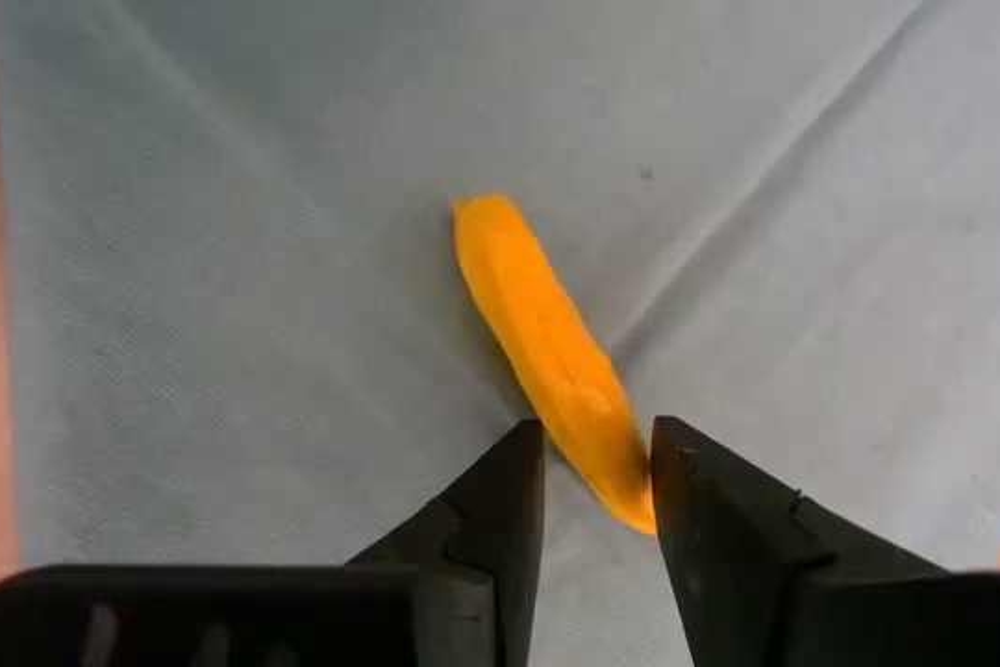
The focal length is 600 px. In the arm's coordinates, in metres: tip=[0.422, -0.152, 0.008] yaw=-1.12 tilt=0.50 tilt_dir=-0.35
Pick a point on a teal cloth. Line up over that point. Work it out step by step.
Teal cloth: at (210, 243)
Where the gripper would land: (563, 437)
Error right in the picture ≈ -0.062 m
Error up in the picture ≈ 0.035 m
Picture right, in the arm's axes = (cos(yaw), sin(yaw)) = (cos(-1.12), sin(-1.12)) = (0.436, -0.900)
Picture up, in the arm's axes = (-sin(yaw), cos(yaw)) = (0.900, 0.436)
Move = error right · picture right + error up · picture up = -0.062 · (0.436, -0.900) + 0.035 · (0.900, 0.436) = (0.004, 0.071) m
Target = tip + move = (0.422, -0.152) + (0.004, 0.071) = (0.426, -0.081) m
Distance to move = √(0.004² + 0.071²) = 0.071 m
Already lined up (within 0.02 m)? 0.071 ≥ 0.02, so no
